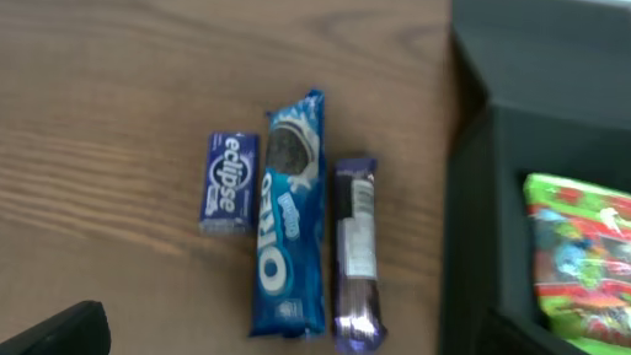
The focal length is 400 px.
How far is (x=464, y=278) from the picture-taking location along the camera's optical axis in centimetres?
27.1

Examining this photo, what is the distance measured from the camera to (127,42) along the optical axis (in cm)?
37.5

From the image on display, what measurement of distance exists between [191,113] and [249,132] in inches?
2.15

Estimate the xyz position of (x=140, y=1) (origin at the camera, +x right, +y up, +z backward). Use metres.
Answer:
(-0.180, 0.182, -0.401)

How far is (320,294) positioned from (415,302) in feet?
0.271

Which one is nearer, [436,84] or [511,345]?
[511,345]

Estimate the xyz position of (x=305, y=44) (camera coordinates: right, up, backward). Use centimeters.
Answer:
(-1.0, 13.1, -39.6)

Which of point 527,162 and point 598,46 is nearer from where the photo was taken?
point 527,162

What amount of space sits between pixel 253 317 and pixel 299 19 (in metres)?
0.299

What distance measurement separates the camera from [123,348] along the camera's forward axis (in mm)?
258

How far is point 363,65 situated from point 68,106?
273 mm

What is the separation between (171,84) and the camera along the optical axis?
359mm

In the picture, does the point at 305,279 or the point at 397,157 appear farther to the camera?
the point at 397,157

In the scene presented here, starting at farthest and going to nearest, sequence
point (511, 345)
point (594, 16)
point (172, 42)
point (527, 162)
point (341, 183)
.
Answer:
1. point (594, 16)
2. point (172, 42)
3. point (527, 162)
4. point (341, 183)
5. point (511, 345)

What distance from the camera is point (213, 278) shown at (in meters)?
0.285

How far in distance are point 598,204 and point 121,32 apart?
0.439 metres

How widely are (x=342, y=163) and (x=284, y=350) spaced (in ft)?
0.468

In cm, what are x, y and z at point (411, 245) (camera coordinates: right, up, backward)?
(7.3, -5.2, -31.3)

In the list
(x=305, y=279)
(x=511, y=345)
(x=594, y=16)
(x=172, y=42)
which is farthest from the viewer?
(x=594, y=16)

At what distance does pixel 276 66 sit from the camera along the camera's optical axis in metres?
0.380

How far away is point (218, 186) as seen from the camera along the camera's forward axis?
293 mm

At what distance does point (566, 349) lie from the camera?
72mm

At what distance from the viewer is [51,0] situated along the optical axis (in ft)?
1.283
